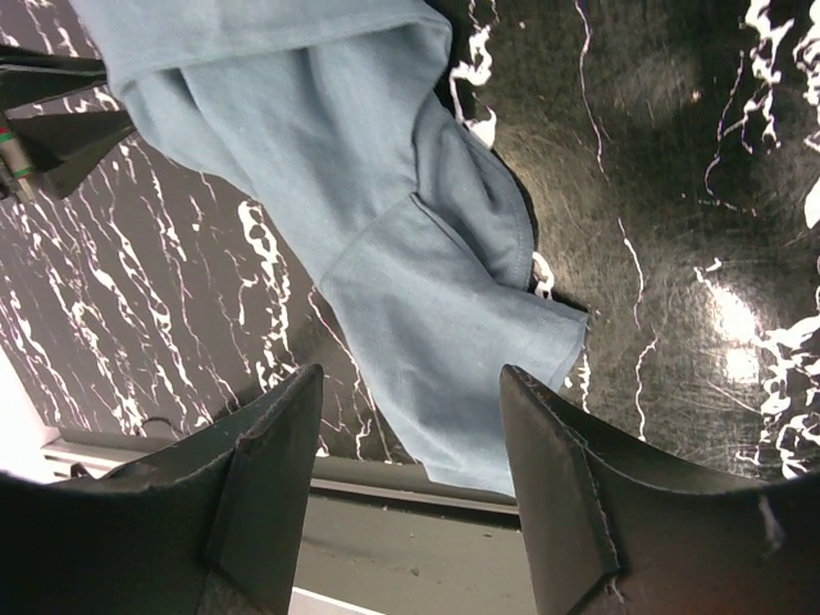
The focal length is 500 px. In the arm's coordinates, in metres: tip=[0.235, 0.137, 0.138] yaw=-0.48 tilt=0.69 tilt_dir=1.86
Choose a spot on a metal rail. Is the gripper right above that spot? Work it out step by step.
Metal rail: pixel (423, 538)
Going straight down, the gripper lands at: (540, 265)
Offset right in the picture: about -0.071 m
Offset up in the picture: about -0.227 m
Picture right, in the arm's axes = (cos(yaw), sin(yaw)) = (cos(-0.48), sin(-0.48)) = (0.887, -0.462)
Picture up, in the arm's axes = (-sin(yaw), cos(yaw)) = (0.462, 0.887)
Move = offset right * picture right + offset up * picture up = -0.071 * (0.887, -0.462) + (-0.227) * (0.462, 0.887) = (-0.168, -0.169) m
New position = tip + move = (0.235, 0.137) + (-0.168, -0.169) = (0.067, -0.032) m
Length of the move = sqrt((-0.168)^2 + (-0.169)^2) = 0.238 m
Lined up (within 0.02 m)? 0.238 >= 0.02, so no
